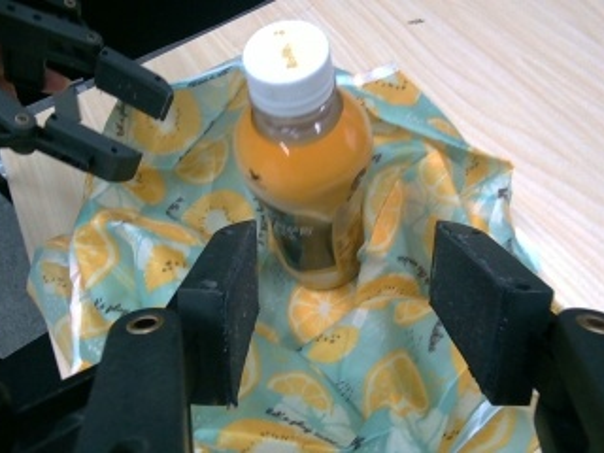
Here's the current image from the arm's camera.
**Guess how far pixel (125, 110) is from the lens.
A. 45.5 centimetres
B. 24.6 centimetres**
B.

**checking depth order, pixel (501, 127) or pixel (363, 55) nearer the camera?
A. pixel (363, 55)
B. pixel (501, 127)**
B.

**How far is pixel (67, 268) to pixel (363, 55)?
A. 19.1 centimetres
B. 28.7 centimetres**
B.

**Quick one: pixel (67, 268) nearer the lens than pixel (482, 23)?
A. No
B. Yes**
B.

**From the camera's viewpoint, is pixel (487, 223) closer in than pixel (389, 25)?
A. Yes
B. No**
A.

